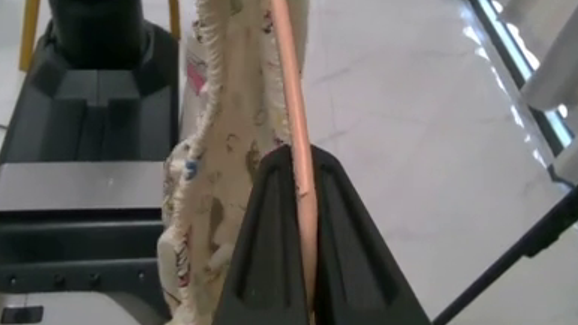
<question>How far is pixel (518, 18) from pixel (379, 26)? I need it in cm. Return JSON.</question>
<answer>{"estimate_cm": 69}</answer>
<question>How far is pixel (482, 92) from pixel (559, 9)? I need it in cm. Return JSON.</question>
<answer>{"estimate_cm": 47}</answer>
<question>How far is pixel (364, 6) from pixel (511, 12)? I need it in cm. Return JSON.</question>
<answer>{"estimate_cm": 72}</answer>
<question>Of pixel (559, 9) and pixel (508, 298), which sits deeper in the scene? Return JSON.</question>
<answer>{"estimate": "pixel (559, 9)"}</answer>
<question>What's the z-distance of pixel (482, 92) from the camera? I need it in cm. Return JSON.</question>
<answer>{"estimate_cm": 210}</answer>
